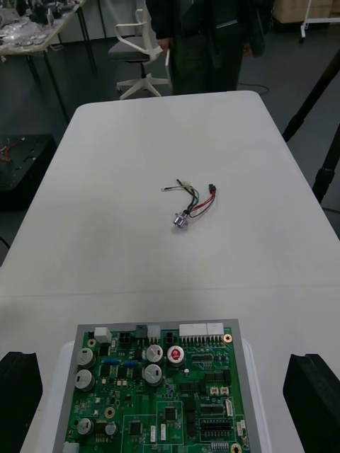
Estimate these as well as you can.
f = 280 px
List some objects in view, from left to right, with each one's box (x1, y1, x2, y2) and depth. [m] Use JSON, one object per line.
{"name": "black box", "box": [0, 135, 57, 211], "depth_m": 1.773}
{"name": "green circuit board", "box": [65, 326, 251, 453], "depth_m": 0.284}
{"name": "white office chair", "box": [108, 6, 169, 100], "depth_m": 2.373}
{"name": "wire harness connector", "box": [162, 179, 217, 228], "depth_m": 0.675}
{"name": "cardboard box", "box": [273, 4, 332, 23], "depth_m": 3.547}
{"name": "black tripod", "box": [283, 49, 340, 203], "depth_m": 0.944}

